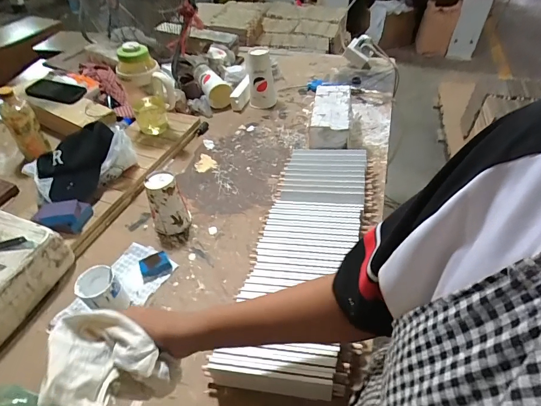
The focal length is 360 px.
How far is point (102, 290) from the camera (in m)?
0.589
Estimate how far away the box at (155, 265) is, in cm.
70.2
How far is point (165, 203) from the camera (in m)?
0.721
